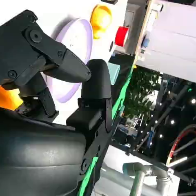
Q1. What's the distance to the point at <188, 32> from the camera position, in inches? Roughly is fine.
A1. The camera is separated from the point at <188, 32> by 86 in.

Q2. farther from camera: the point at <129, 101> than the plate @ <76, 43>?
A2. Yes.

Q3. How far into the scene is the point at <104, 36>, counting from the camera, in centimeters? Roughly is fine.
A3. Seen from the camera, the point at <104, 36> lies at a depth of 64 cm.

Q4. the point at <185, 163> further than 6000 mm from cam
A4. No.

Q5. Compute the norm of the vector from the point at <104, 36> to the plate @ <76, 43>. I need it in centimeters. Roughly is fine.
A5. Between the point at <104, 36> and the plate @ <76, 43>, the distance is 28 cm.

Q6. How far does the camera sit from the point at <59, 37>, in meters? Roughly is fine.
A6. The point at <59, 37> is at a depth of 0.30 m.

